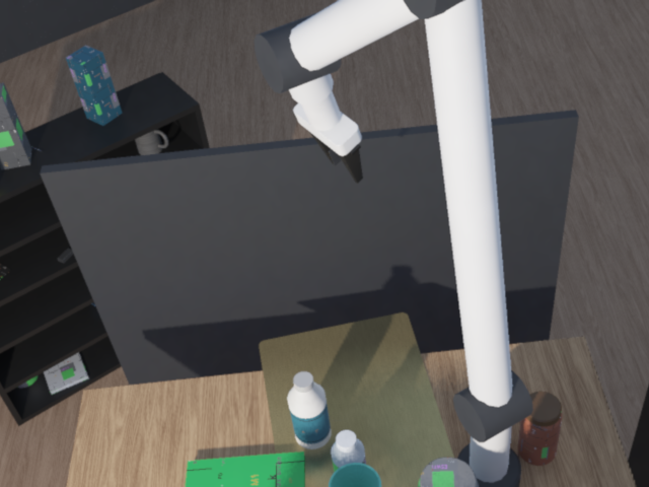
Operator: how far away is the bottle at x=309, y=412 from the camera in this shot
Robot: 1.34 metres
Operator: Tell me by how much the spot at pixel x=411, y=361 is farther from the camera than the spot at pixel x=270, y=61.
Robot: 0.46 metres
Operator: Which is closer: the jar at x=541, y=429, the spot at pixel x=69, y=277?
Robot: the jar at x=541, y=429
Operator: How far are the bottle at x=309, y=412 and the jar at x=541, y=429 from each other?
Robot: 0.35 metres
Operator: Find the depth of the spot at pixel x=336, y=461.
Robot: 1.30 metres
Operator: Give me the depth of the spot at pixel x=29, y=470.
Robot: 2.55 metres
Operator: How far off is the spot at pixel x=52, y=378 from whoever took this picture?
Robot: 2.75 metres
